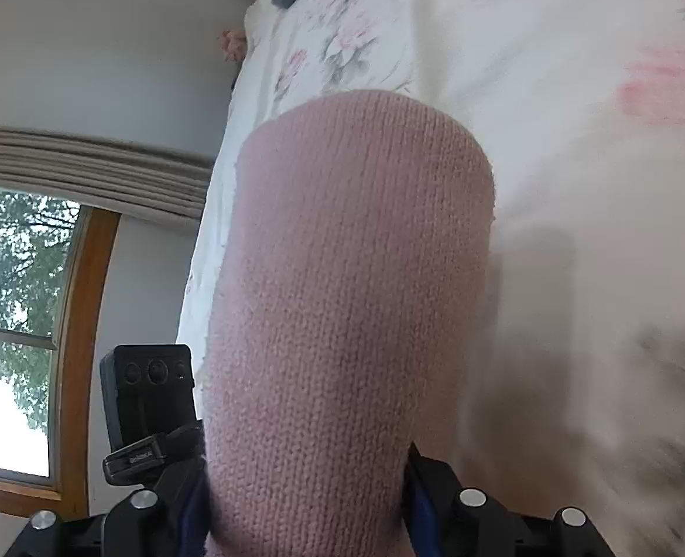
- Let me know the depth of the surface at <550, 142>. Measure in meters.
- 0.211 m
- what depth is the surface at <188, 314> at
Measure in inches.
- 33.4 in
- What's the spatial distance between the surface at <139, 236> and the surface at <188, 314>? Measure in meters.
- 0.693 m
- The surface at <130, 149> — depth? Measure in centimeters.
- 123.0 cm
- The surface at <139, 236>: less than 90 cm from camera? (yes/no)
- no
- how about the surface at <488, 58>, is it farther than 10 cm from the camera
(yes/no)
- yes
